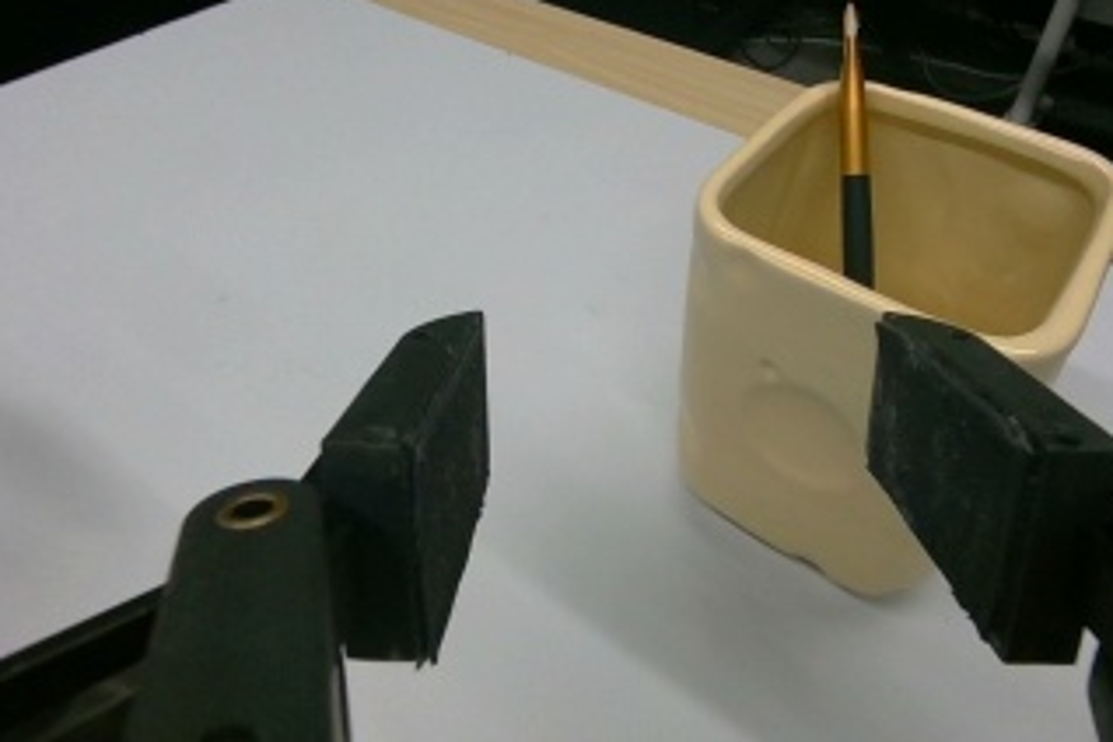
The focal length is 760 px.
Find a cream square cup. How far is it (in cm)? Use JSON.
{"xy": [999, 204], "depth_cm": 19.9}
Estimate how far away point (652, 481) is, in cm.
24.5
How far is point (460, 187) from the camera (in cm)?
36.1
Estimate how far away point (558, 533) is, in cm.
23.2
